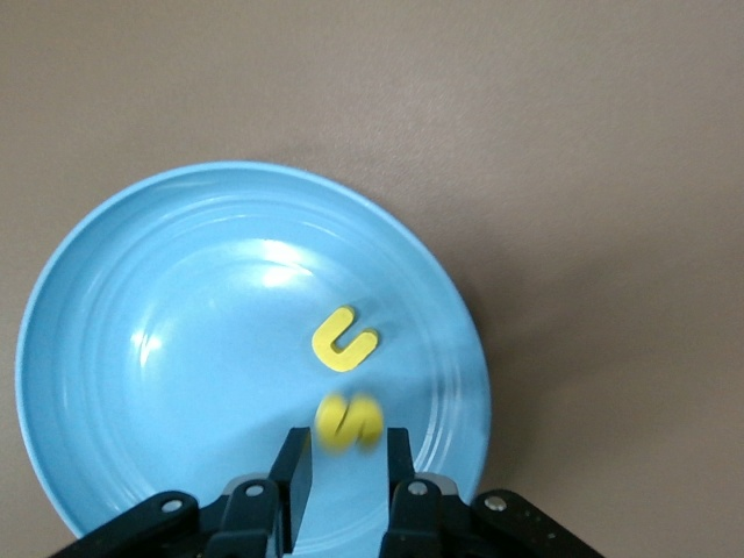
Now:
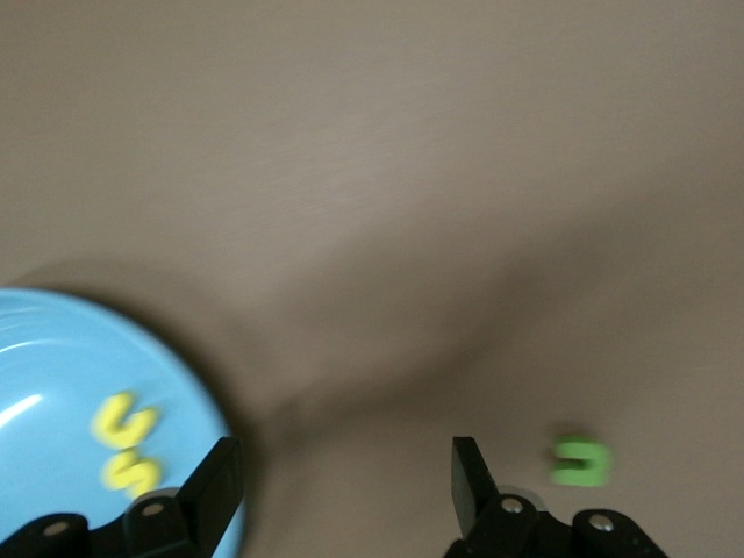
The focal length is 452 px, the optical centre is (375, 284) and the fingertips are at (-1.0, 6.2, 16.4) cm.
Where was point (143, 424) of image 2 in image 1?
[361, 351]
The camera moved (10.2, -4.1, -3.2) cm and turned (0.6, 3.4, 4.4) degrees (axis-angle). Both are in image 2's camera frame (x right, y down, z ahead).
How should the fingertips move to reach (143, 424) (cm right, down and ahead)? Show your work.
Same point in image 1: (361, 351)
Lens distortion: small
Without the rotation = (361, 351) rotated by (-0.6, -3.4, -4.4) degrees = (339, 358)
Disparity in x = 339 - 143 = 196 px
Pixels from centre = 339 - 375 = -36 px
Depth = (focal length × move right - pixels from centre × move ahead) / disparity = (452 × 10.2 - (-36) × (-3.2)) / 196 = (4610.4 - 115.2) / 196 = 4495.2 / 196 = 22.9 cm
Right of the camera = (x - centre x) × depth / focal length = (143 - 375) × 22.9 / 452 = -11.8 cm
Down from the camera = (y - centre y) × depth / focal length = (424 - 284) × 22.9 / 452 = 7.1 cm
From the fingertips = (right, down, depth) - fingertips = (-11.8, 7.1, 22.9) - (-1.0, 6.2, 16.4) = (-10.8, 0.9, 6.5) cm
Would the fingertips close on that exact spot? no
